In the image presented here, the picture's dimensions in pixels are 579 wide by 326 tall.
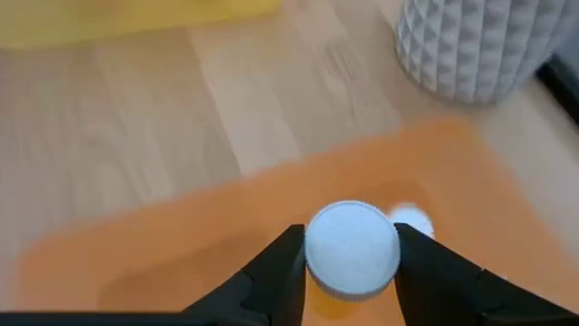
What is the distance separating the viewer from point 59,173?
251 millimetres

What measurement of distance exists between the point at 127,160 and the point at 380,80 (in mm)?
216

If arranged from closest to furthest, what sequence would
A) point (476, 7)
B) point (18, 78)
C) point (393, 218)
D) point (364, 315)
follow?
point (393, 218) < point (364, 315) < point (476, 7) < point (18, 78)

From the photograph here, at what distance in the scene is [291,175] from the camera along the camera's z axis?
26.7cm

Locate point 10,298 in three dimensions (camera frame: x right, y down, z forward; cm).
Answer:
(-15.9, 7.8, 21.2)

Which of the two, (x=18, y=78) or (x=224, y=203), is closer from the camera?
(x=224, y=203)

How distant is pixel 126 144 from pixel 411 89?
237 millimetres

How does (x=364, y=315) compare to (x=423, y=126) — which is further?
(x=423, y=126)

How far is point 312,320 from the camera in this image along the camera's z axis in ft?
0.717

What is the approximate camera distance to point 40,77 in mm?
286

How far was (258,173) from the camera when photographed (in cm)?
26.5

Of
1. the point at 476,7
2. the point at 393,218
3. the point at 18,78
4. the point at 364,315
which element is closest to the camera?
the point at 393,218

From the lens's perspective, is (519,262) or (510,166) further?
(510,166)

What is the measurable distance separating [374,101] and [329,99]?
3.9 cm

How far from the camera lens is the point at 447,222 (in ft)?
0.854

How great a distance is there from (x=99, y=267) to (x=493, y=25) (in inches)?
12.02

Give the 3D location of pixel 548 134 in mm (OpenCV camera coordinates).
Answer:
(234, -26, 311)

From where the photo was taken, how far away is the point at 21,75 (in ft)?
0.936

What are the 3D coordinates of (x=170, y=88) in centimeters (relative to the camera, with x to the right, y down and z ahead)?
(-9.4, -5.8, 29.3)

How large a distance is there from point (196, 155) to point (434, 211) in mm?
181

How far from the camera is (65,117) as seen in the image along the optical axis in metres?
0.272

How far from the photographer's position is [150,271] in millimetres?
225

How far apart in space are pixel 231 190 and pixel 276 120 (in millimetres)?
69
